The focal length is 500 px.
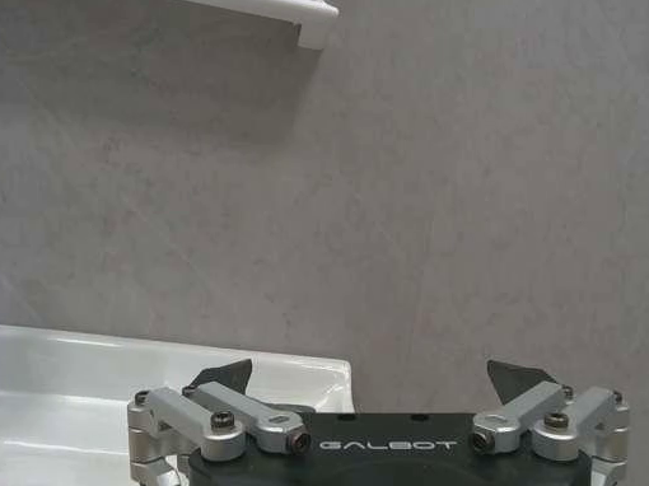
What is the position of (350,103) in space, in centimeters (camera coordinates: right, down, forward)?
(3.0, -15.9, 56.3)

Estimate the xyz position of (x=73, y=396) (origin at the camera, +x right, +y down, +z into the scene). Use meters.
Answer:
(-0.279, 0.171, 0.548)

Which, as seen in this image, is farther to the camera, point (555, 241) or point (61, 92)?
point (555, 241)

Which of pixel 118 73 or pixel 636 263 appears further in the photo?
pixel 636 263

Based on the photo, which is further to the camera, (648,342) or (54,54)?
(648,342)

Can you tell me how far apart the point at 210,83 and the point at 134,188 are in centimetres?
14.4

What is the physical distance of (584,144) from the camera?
59.8cm

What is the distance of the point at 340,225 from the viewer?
583 mm

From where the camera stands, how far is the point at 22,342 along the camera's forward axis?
0.543m

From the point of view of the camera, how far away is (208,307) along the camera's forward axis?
0.582 metres

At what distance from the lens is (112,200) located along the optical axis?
1.812ft

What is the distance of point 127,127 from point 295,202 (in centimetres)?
19.9

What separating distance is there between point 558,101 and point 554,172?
8.6 cm

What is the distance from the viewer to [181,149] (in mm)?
552

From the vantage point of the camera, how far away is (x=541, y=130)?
0.590 meters

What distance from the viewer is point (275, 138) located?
56.0 cm

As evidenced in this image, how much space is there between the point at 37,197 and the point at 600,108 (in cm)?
66.7

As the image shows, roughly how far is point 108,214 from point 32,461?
257mm

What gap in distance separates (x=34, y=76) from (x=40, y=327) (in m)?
0.274

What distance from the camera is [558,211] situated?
1.994 feet

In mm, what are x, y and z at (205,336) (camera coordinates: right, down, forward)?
(-141, 112, 587)
